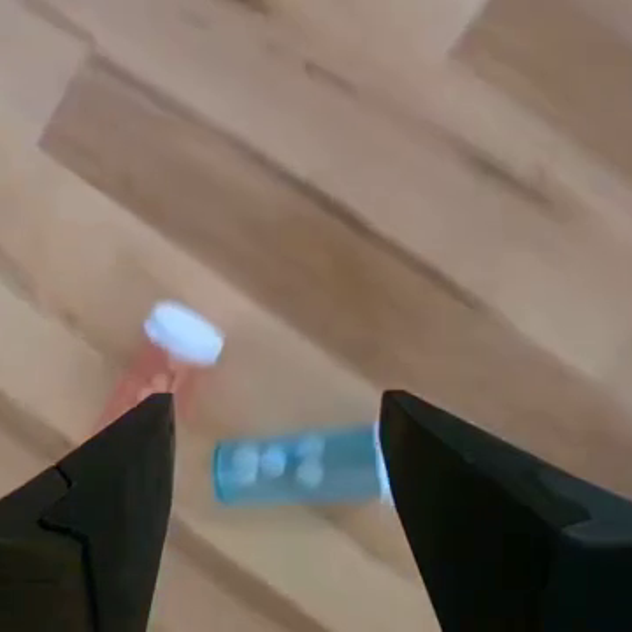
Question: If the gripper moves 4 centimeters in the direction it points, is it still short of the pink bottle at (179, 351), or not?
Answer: Yes

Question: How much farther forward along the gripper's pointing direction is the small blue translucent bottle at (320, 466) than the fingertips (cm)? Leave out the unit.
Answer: 7.3

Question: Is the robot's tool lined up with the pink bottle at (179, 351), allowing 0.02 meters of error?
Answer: No

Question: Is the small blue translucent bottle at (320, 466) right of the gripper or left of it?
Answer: right

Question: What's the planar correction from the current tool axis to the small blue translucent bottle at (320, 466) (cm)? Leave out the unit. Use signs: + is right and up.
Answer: (2.0, -6.5)

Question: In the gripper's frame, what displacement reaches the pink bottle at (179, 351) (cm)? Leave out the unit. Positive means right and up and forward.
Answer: (-2.8, -2.3, 7.9)

